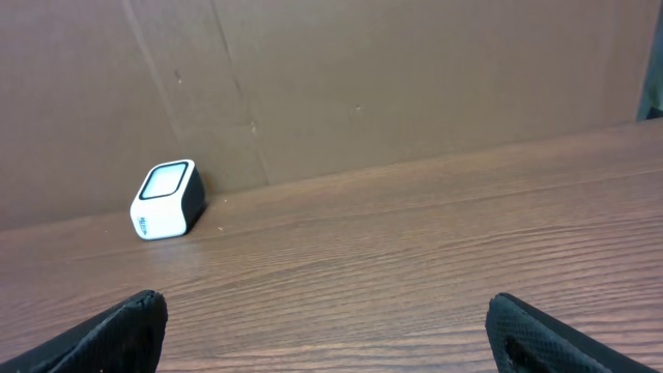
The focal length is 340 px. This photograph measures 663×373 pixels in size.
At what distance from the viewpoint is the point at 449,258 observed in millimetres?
368

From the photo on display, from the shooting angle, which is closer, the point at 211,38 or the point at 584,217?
the point at 584,217

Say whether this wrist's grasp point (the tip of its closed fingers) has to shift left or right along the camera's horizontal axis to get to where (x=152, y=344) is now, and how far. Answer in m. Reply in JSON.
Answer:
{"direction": "left", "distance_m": 0.047}

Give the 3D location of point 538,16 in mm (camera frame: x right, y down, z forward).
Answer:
(322, -260, 511)

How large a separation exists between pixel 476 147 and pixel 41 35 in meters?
0.771

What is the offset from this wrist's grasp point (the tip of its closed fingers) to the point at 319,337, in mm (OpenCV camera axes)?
(-8, 106, 216)

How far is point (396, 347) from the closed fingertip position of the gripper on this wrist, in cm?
22.4

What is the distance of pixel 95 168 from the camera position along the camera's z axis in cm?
66.5

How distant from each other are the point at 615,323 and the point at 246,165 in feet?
1.847

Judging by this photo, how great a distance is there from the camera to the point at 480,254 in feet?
1.198

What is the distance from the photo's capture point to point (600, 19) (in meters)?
0.510

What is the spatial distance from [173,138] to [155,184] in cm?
10.9

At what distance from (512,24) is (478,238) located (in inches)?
14.00

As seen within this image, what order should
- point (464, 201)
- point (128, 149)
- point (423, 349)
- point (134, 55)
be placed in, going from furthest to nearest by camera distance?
point (128, 149) > point (134, 55) > point (464, 201) > point (423, 349)

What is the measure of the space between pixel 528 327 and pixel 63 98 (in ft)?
2.528

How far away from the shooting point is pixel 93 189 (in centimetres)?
68.7

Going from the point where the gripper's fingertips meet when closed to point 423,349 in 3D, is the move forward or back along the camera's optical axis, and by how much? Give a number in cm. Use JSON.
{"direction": "forward", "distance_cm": 18.3}

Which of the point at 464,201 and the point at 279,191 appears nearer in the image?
the point at 464,201

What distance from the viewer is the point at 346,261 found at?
40.0 cm

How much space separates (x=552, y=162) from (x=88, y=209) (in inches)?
34.74

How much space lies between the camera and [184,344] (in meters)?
0.335

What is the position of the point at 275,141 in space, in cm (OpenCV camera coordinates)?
(-9.9, -8.1, 62.1)

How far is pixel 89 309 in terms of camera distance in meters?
0.417

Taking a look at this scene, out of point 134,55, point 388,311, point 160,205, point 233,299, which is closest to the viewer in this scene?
point 388,311

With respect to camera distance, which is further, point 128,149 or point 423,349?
point 128,149

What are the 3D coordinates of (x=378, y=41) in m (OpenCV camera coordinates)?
(0.080, -0.230, 0.538)

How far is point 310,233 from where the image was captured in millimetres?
470
